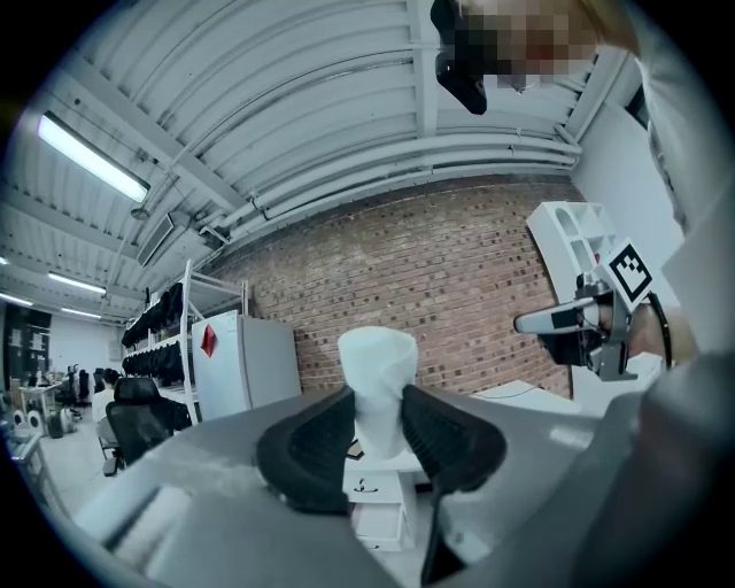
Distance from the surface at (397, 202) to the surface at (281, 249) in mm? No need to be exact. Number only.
1163

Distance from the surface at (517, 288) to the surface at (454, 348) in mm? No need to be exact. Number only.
664

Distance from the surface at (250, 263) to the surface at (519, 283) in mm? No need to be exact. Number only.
2451

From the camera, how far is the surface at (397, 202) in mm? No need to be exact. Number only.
1382

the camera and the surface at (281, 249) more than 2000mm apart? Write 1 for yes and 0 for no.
0

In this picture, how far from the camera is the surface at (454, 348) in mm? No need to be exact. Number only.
1087

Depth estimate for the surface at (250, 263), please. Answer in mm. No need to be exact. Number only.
1595

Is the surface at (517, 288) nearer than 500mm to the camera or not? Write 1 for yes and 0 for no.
0

